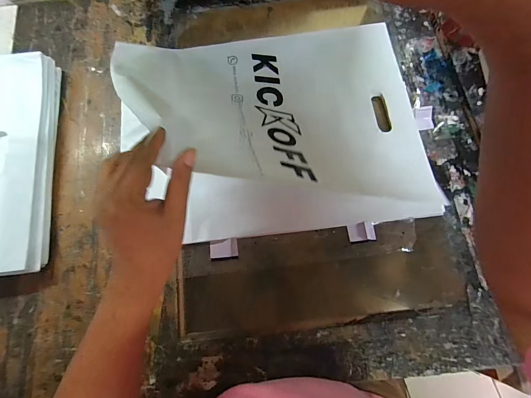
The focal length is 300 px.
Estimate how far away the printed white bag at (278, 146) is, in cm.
44.6
